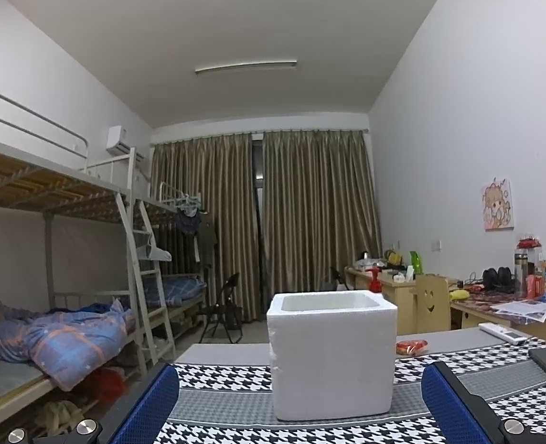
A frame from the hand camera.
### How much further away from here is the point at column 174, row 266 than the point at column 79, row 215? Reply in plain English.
Depth difference is 1.58 m.

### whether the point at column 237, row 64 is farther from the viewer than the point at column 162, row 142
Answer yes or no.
No

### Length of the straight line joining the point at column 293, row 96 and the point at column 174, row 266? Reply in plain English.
That's roughly 2.92 m.

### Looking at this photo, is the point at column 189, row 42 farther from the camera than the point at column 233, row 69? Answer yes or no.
No

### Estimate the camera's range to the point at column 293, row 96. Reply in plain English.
Maybe 3.85 m.

